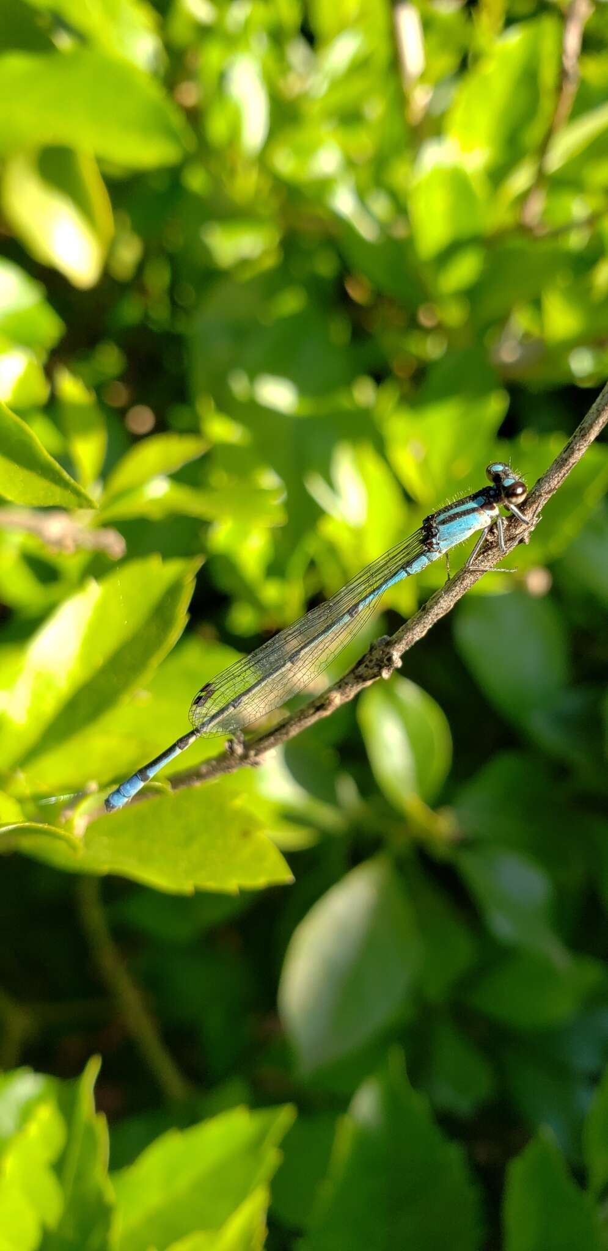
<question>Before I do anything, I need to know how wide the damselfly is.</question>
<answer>0.3 cm</answer>
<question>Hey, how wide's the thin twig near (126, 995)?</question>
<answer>0.2 cm</answer>
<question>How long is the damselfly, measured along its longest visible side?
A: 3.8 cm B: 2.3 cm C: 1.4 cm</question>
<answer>A</answer>
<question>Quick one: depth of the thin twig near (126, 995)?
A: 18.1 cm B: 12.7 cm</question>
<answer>B</answer>
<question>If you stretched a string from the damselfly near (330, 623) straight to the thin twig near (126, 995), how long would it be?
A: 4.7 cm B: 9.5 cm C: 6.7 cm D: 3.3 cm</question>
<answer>A</answer>
